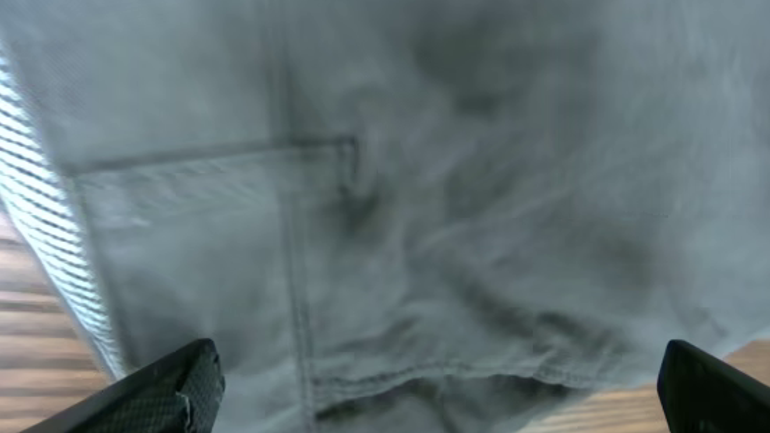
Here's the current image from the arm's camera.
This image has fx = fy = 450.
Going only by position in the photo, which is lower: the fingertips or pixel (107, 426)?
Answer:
pixel (107, 426)
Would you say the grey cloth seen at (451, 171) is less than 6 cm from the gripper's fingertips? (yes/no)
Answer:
yes
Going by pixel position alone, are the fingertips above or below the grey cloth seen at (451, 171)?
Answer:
below
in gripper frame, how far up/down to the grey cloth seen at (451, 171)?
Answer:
2.9 cm up
